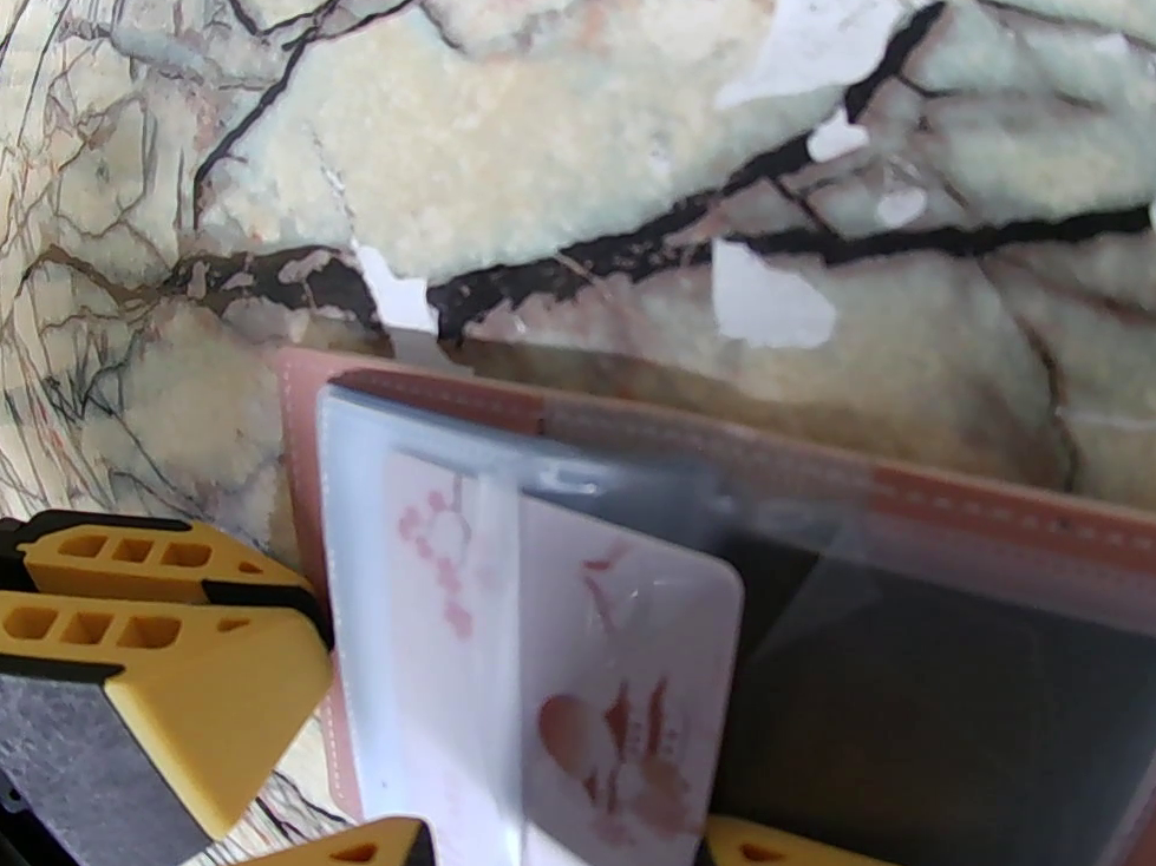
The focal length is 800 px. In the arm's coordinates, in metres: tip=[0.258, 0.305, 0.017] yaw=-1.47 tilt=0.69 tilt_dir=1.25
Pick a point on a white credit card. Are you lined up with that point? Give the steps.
White credit card: pixel (626, 683)
Spot straight below the gripper: (591, 785)
Gap right in the picture ≈ 0.004 m
Gap up in the picture ≈ 0.017 m
Picture right, in the arm's axes = (cos(yaw), sin(yaw)) = (cos(-1.47), sin(-1.47)) = (0.101, -0.995)
Picture up, in the arm's axes = (-sin(yaw), cos(yaw)) = (0.995, 0.101)
Move = gap right · picture right + gap up · picture up = 0.004 · (0.101, -0.995) + 0.017 · (0.995, 0.101) = (0.017, -0.002) m
Target = tip + move = (0.258, 0.305) + (0.017, -0.002) = (0.275, 0.303) m
Length of the move = √(0.017² + (-0.002)²) = 0.017 m
Lined up (within 0.02 m)? 0.017 < 0.02, so yes
